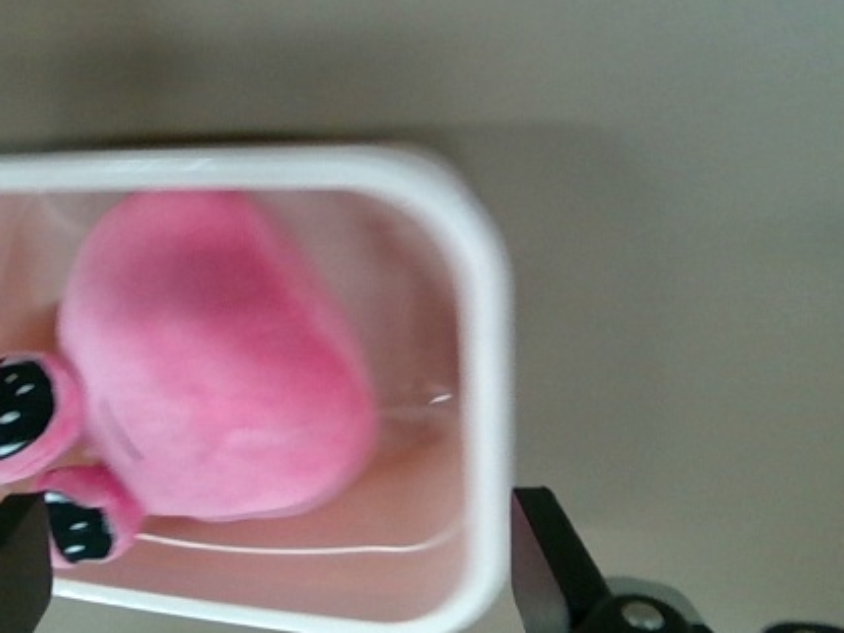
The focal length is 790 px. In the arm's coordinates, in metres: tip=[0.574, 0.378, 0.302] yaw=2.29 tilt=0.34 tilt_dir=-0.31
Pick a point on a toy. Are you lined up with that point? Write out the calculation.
Toy: at (218, 358)
Spot straight below the gripper: (461, 177)
Offset right in the picture ≈ -0.097 m
Offset up in the picture ≈ -0.064 m
Picture right, in the arm's axes = (cos(yaw), sin(yaw)) = (cos(2.29), sin(2.29)) = (-0.659, 0.752)
Picture up, in the arm's axes = (-sin(yaw), cos(yaw)) = (-0.752, -0.659)
Move = offset right * picture right + offset up * picture up = -0.097 * (-0.659, 0.752) + (-0.064) * (-0.752, -0.659) = (0.112, -0.031) m
Goal = tip + move = (0.574, 0.378) + (0.112, -0.031) = (0.686, 0.347) m
Distance to move = sqrt(0.112^2 + (-0.031)^2) = 0.116 m
Lined up (within 0.02 m)? 0.116 >= 0.02, so no
